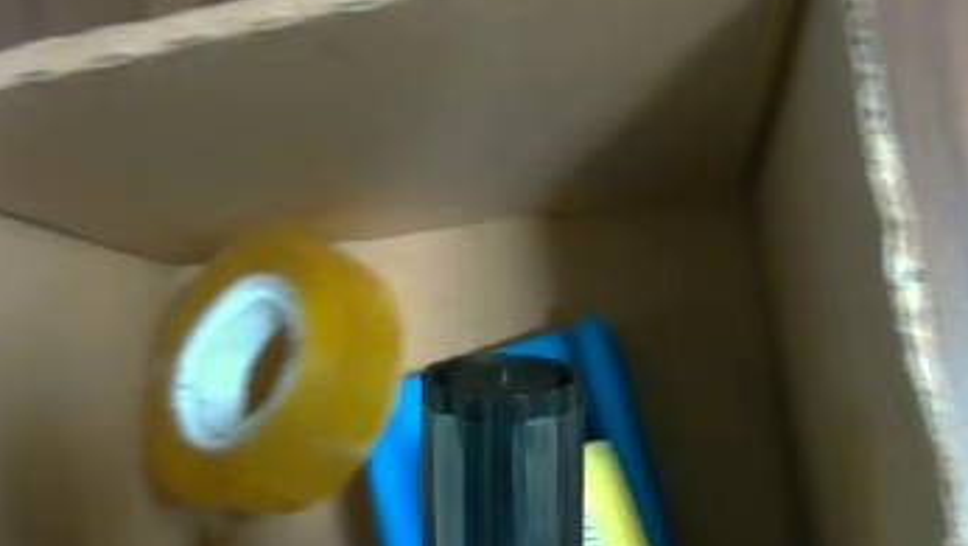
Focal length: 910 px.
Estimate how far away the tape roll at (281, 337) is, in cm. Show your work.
Real span ≈ 5.5 cm
Opposite edges: (252, 511), (298, 235)
Apparent span = √((298 - 252)² + (511 - 235)²) = 280 px
Depth = focal length × real span / apparent span = 910 × 5.5 / 280 = 17.9 cm
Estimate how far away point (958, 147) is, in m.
0.18
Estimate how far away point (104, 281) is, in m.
0.18
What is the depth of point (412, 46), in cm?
11.0
